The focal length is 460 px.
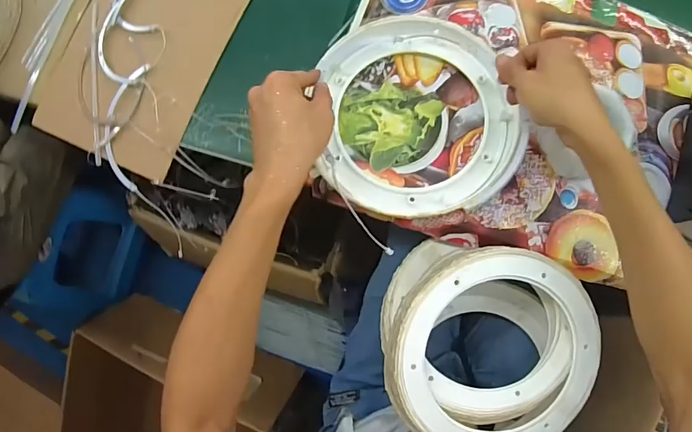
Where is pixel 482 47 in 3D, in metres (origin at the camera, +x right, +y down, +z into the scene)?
(0.148, -0.184, 0.465)

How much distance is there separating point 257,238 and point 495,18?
369 millimetres

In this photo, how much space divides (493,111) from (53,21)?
0.69 meters

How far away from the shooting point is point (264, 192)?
1.181 feet

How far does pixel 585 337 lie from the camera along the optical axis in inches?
15.95

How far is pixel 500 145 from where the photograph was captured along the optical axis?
0.46m

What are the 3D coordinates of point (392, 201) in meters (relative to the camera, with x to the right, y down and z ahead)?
(0.047, -0.015, 0.465)

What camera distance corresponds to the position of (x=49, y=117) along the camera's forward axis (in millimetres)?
559

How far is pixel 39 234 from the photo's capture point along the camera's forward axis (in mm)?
835

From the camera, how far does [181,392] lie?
1.105 ft

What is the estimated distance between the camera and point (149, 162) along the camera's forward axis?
1.716 feet

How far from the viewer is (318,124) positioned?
0.38m

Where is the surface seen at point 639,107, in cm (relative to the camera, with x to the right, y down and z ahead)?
(33.8, -12.5, 44.6)

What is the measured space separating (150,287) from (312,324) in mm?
437

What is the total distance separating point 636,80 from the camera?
446mm

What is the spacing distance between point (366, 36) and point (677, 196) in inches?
15.25
